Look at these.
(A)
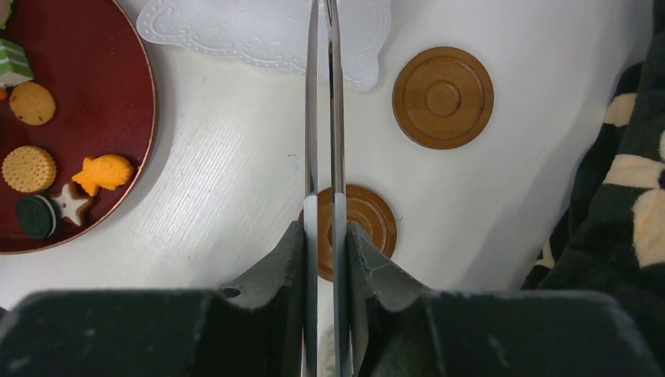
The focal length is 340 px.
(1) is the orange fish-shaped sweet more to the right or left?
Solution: Left.
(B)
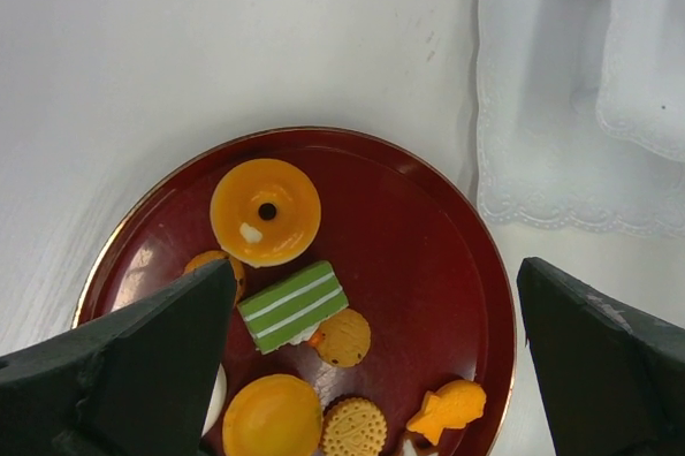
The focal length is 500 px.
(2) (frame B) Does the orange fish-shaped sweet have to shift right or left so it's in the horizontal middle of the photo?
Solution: Left.
